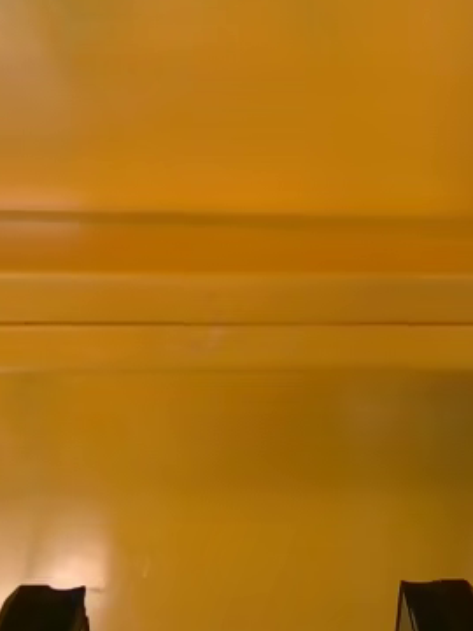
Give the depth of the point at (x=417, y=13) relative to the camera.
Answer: 0.238 m, roughly.
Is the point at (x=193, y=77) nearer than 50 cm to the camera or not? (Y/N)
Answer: Y
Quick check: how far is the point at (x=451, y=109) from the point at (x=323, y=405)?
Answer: The distance is about 0.125 m.
